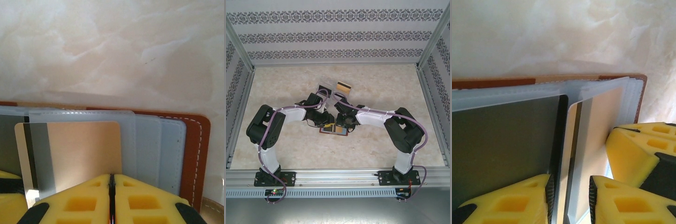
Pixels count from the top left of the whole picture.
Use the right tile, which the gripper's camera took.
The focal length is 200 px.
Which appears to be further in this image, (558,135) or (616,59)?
(616,59)

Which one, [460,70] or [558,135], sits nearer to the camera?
[460,70]

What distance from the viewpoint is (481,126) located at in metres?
0.062

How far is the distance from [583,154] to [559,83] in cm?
4.3

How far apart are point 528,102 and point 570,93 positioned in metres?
0.021

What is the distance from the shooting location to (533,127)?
0.077m

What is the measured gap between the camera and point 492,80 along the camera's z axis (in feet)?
0.223

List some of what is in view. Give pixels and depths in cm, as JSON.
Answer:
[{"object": "dark card", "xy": [487, 150], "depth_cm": 6.7}]

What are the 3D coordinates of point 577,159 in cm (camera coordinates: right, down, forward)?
(0.7, 2.5, 10.5)

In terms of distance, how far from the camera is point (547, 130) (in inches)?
3.24

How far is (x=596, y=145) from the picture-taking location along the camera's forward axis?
0.117 metres

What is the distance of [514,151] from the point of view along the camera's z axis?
74 mm

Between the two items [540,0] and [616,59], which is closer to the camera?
[540,0]

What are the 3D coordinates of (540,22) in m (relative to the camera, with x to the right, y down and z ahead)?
(-0.009, -0.034, 0.075)

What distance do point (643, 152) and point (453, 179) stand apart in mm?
79

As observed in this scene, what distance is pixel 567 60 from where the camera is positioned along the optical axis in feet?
0.299

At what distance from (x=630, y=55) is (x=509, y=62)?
8.3 centimetres

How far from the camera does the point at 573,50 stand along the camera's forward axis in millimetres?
92
